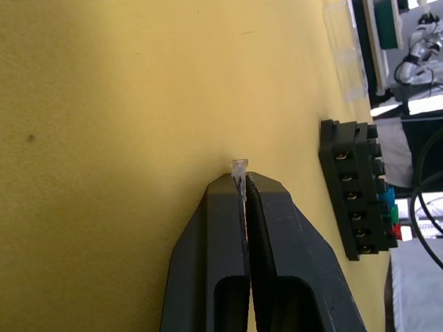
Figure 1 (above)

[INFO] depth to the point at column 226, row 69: 120 mm
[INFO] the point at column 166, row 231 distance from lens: 82 mm
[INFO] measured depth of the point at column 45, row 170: 60 mm
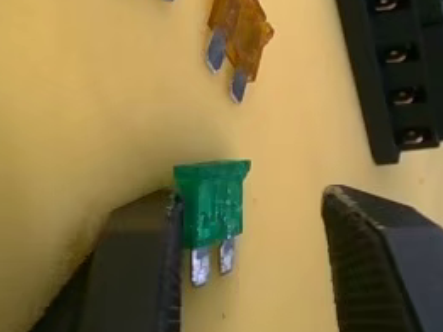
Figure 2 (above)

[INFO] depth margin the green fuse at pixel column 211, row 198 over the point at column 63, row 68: 22 mm
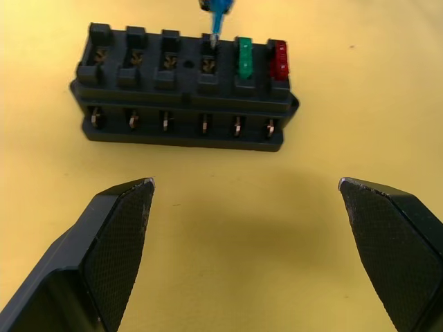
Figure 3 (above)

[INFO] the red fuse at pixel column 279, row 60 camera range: 121 mm
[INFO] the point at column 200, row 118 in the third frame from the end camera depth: 102 mm
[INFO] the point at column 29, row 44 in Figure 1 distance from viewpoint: 60 mm
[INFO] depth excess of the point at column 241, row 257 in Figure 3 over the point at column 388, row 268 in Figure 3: 43 mm
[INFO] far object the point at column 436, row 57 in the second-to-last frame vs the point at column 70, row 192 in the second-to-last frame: the point at column 436, row 57 in the second-to-last frame
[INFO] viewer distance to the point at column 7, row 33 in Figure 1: 57 mm
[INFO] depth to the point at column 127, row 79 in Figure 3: 112 mm
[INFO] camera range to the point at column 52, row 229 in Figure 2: 78 mm
